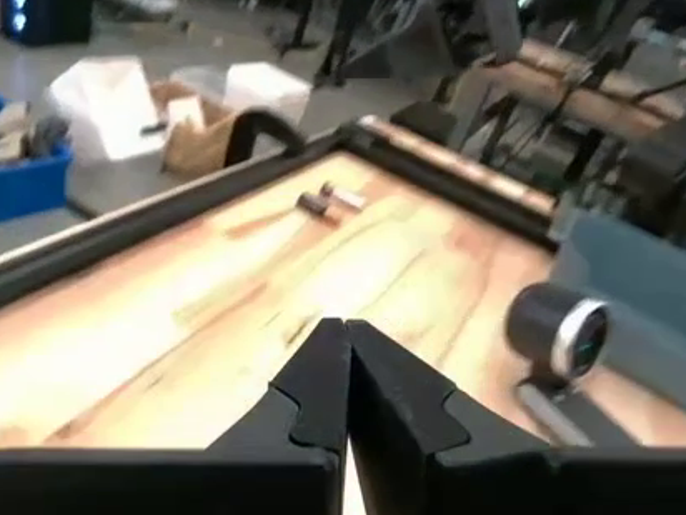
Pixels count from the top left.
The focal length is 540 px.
* **range to the surface at (278, 217):** 0.53 m
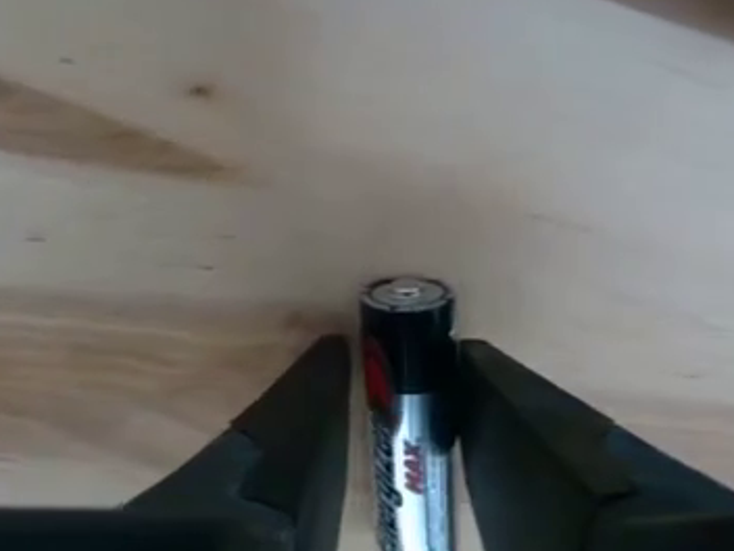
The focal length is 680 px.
* **range to the surface at (547, 447):** 0.07 m
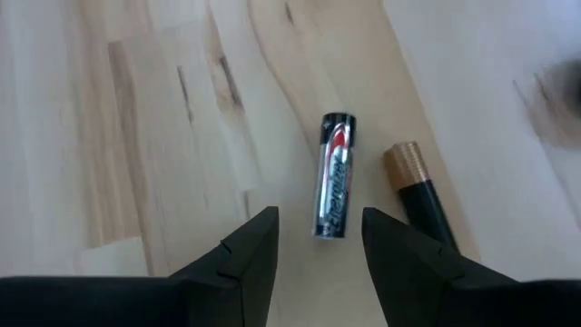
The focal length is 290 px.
* **range to the surface at (300, 217):** 0.12 m
